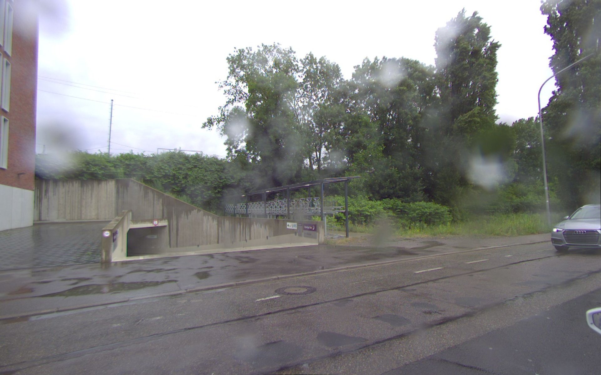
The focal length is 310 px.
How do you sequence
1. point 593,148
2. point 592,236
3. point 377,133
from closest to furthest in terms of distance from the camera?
point 592,236 < point 593,148 < point 377,133

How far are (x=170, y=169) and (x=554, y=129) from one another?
130ft

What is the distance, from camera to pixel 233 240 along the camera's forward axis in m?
25.7

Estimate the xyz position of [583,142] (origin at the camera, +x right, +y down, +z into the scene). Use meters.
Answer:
(25.86, -4.20, 28.45)

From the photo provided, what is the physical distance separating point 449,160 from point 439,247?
32414mm

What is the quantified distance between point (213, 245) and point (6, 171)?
15402 mm

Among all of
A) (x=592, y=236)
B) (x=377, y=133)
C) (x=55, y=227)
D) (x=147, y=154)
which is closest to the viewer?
(x=592, y=236)

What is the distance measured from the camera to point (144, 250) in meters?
31.5

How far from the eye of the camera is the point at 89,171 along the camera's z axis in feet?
105

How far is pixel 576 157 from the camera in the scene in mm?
29362

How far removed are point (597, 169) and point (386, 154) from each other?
2042 centimetres

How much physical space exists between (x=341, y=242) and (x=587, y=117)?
27.1 m

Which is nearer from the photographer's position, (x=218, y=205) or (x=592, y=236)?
(x=592, y=236)

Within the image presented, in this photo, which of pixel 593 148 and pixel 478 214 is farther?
pixel 478 214

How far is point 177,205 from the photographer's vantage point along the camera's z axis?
30.5 metres

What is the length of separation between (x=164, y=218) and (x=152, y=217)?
1807 mm

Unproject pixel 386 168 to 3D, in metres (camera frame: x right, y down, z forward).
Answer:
(10.18, -2.48, 37.45)

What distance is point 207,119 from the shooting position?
42051mm

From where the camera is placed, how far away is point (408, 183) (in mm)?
39284

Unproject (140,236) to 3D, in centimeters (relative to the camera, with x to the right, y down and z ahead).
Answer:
(-1677, 466, 3174)

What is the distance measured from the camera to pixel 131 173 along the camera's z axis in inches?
1440

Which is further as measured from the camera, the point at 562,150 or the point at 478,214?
the point at 478,214

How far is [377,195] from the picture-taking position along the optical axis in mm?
36517
